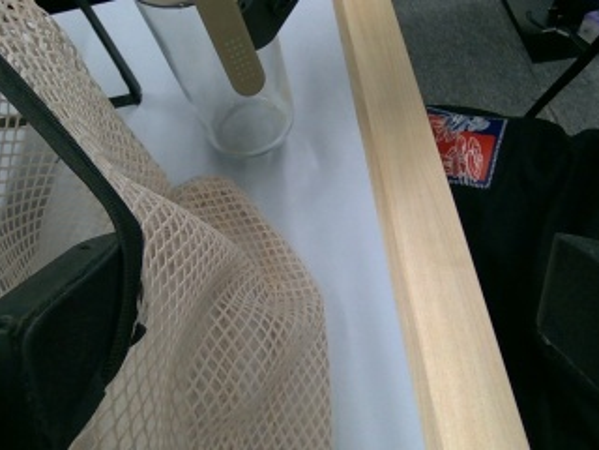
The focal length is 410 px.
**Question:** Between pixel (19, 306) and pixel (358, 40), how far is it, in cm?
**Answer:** 38 centimeters

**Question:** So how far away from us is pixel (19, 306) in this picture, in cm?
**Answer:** 6 centimeters

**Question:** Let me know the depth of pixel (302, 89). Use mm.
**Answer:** 341 millimeters

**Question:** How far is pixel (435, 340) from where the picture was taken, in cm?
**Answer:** 25 centimeters

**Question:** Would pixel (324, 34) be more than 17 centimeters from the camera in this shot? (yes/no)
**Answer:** yes

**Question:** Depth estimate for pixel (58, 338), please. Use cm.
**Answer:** 6 centimeters

